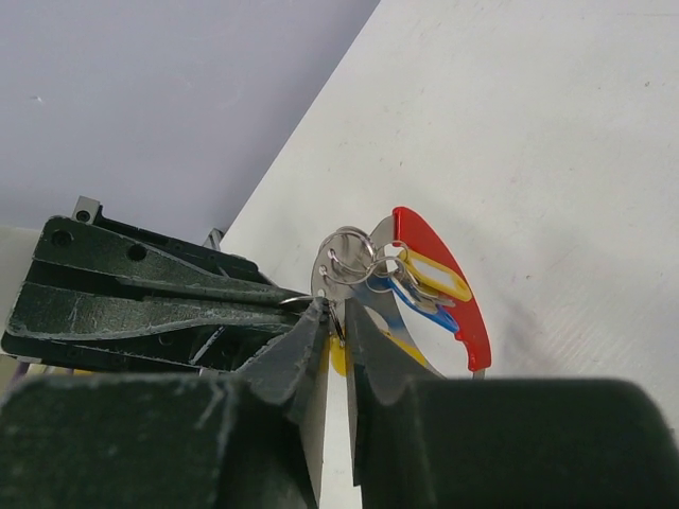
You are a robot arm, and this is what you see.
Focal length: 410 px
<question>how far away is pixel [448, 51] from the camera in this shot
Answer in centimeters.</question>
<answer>I'd say 44.2 centimeters.</answer>
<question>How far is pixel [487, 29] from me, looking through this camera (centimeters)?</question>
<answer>That's 40.8 centimeters.</answer>
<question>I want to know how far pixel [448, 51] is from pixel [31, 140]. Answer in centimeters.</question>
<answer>Around 57.6 centimeters.</answer>
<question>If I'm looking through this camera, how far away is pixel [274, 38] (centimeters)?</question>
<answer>Somewhere near 64.0 centimeters.</answer>
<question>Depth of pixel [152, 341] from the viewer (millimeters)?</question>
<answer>189 millimeters, roughly.</answer>
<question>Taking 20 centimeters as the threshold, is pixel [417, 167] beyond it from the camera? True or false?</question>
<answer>True</answer>
